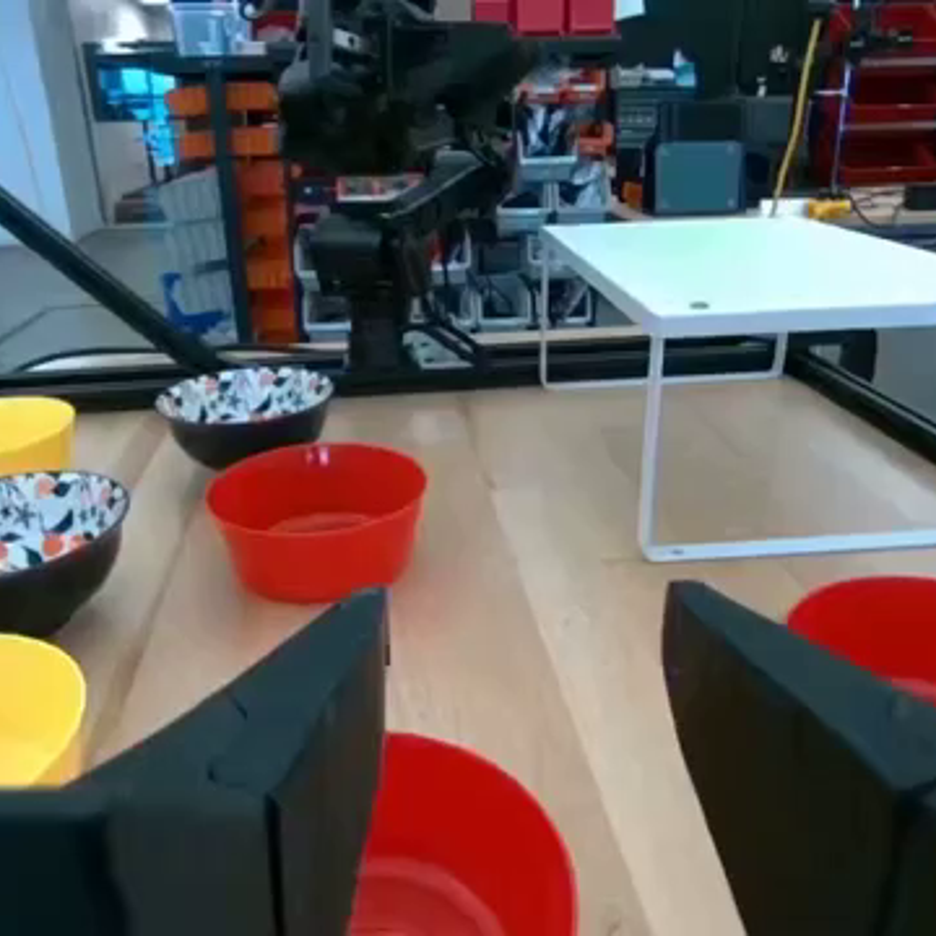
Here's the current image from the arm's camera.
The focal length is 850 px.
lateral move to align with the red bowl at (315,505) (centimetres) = left by 8.6
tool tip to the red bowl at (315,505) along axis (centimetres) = 38.0
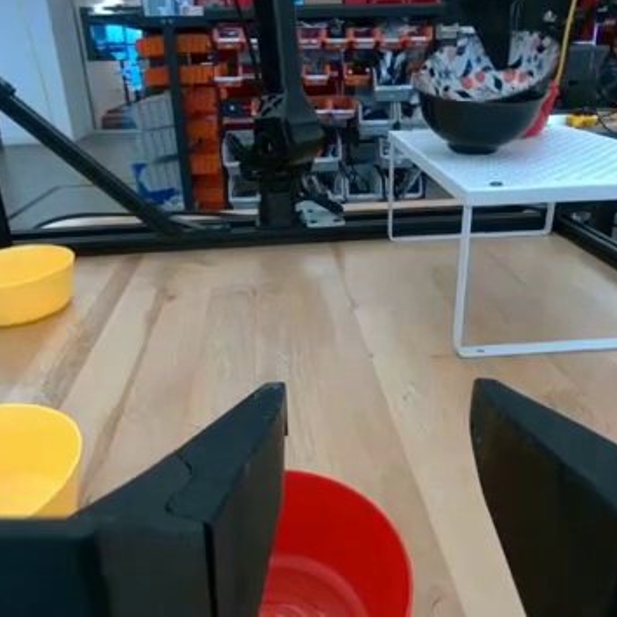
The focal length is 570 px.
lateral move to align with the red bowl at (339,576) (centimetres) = left by 0.2
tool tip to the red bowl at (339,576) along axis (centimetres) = 10.6
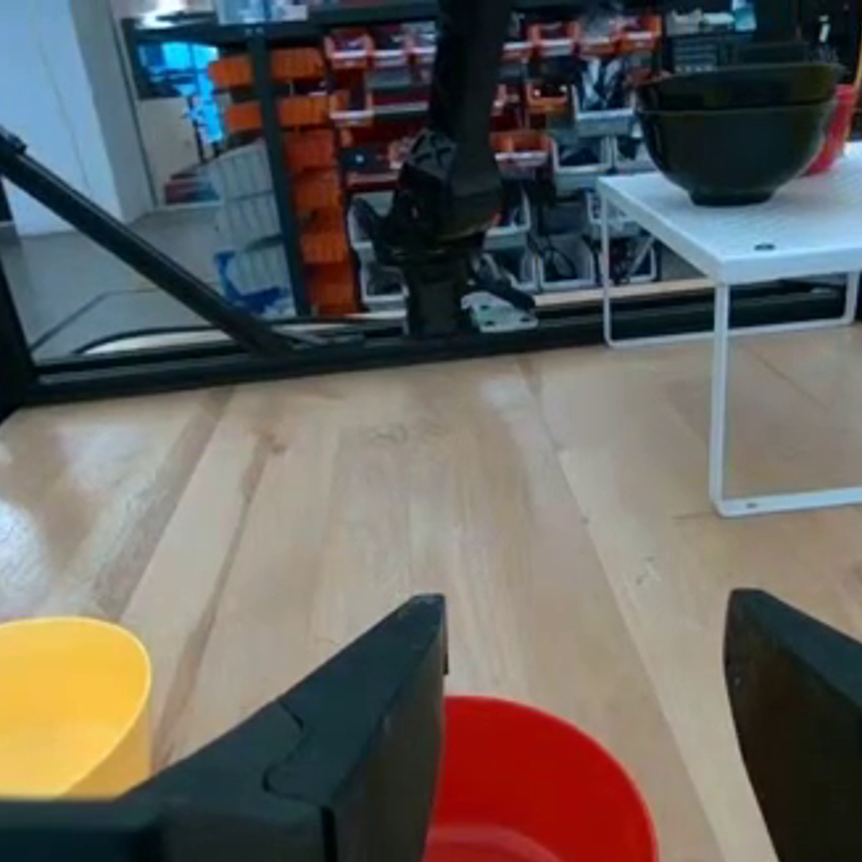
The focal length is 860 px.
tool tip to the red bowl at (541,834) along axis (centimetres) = 11.3
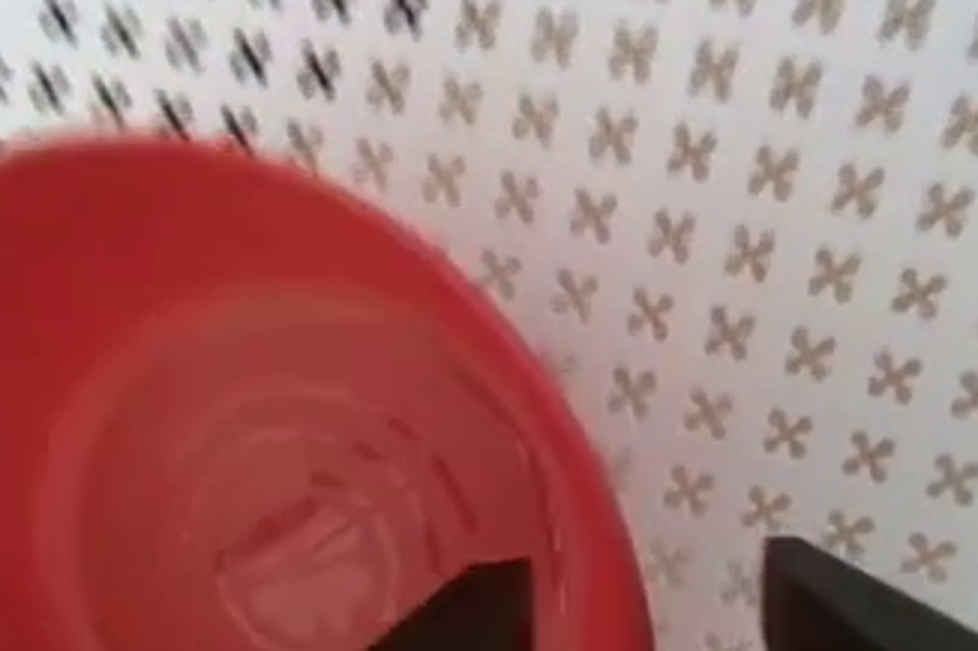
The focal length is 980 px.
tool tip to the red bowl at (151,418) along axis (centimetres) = 3.7
